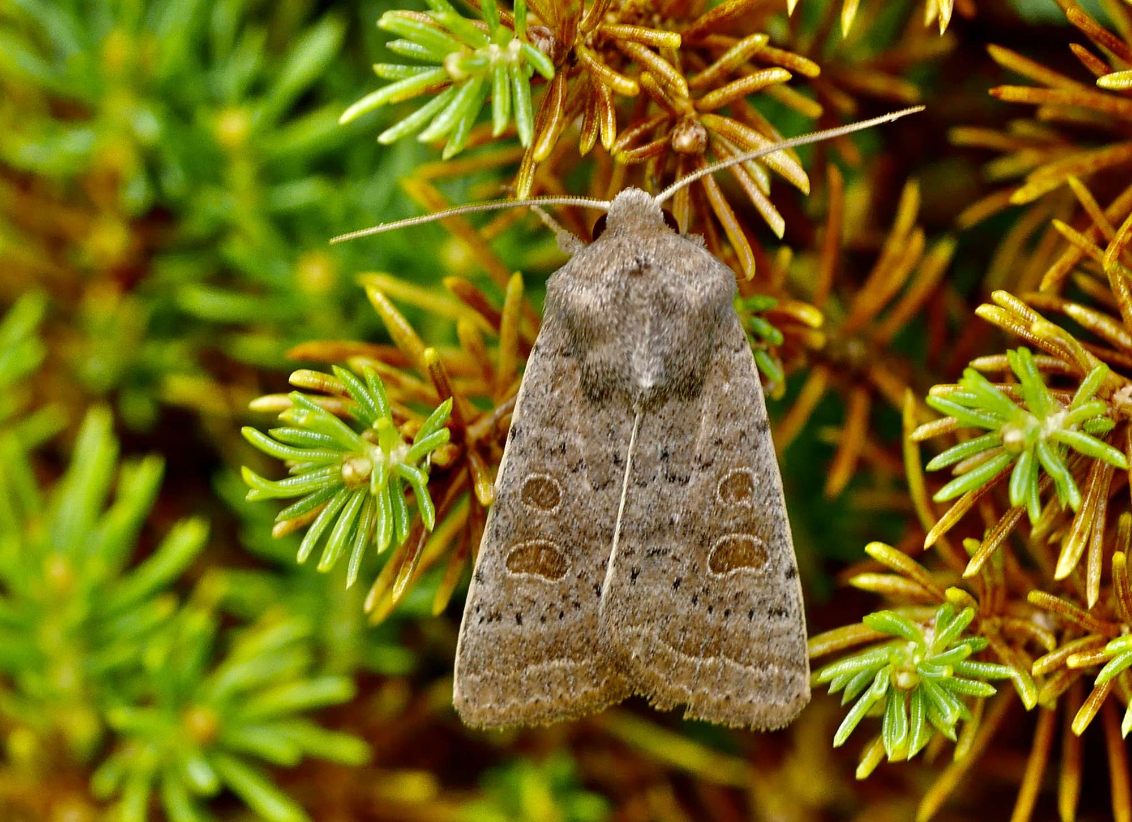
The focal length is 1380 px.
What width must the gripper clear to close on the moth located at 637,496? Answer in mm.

My estimate is 9 millimetres.

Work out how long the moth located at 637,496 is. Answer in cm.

It measures roughly 1.6 centimetres.

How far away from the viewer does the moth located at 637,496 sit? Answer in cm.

Roughly 4.6 centimetres.

